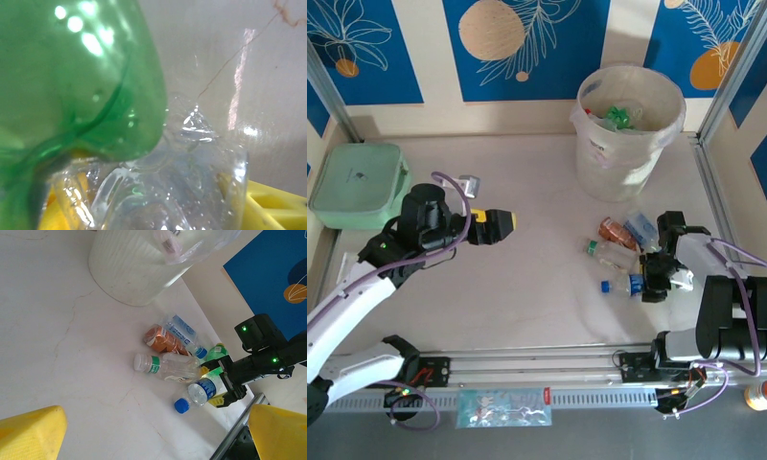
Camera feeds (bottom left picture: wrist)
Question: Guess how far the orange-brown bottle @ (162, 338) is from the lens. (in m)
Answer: Roughly 0.443 m

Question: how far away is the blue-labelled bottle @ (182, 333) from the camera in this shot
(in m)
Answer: Roughly 0.505 m

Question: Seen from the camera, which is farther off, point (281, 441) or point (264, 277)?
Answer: Point (264, 277)

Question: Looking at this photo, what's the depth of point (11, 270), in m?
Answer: Roughly 0.368 m

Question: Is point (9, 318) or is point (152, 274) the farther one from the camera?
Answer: Point (152, 274)

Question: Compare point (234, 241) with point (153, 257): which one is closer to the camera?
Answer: Point (153, 257)

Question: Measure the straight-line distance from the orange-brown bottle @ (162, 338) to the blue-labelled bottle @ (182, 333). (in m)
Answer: Roughly 0.086 m

